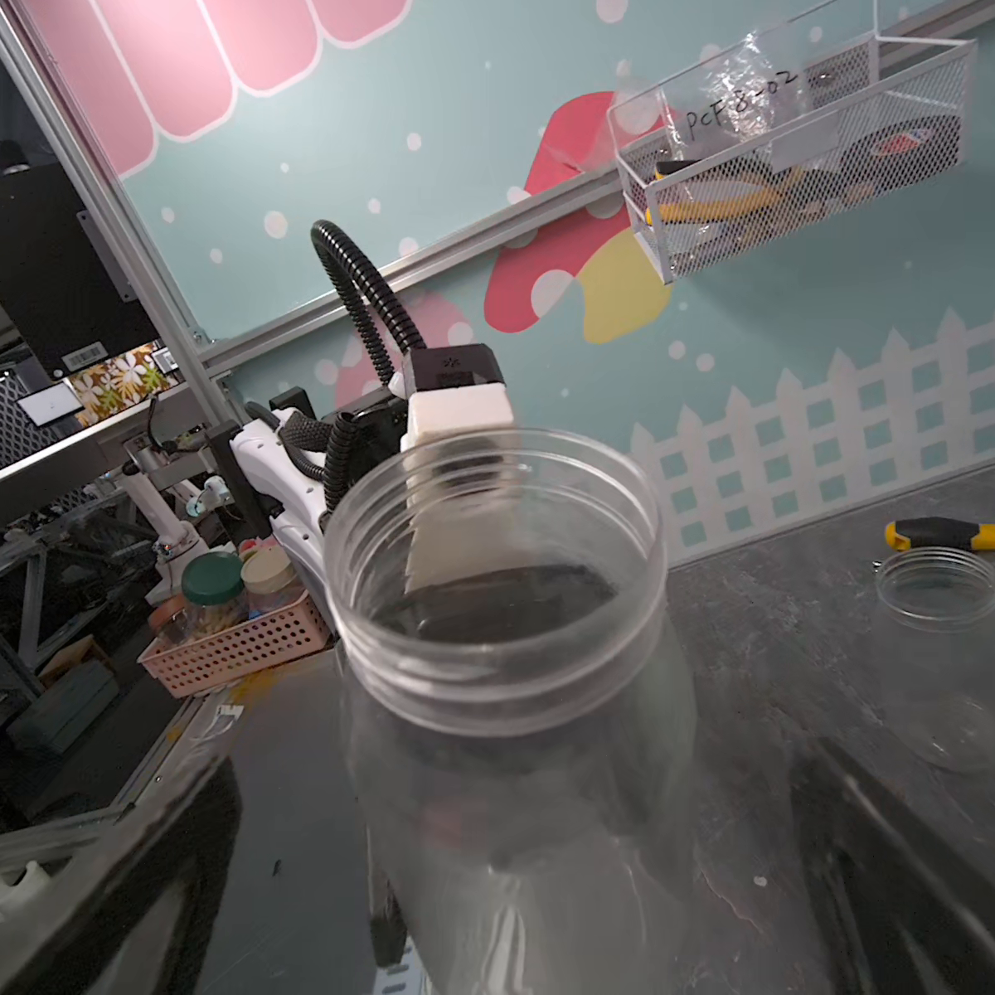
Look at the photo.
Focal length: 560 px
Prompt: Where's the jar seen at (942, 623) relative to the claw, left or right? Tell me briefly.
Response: I'd say right.

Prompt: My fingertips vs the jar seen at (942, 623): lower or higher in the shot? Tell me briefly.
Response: The fingertips are lower in the shot.

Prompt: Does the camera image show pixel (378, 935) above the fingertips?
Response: No.

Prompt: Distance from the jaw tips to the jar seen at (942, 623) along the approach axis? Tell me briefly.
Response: That'd be 19.9 cm.

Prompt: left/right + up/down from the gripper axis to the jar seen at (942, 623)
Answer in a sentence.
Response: Move the gripper 25.8 cm to the right and 12.9 cm down.

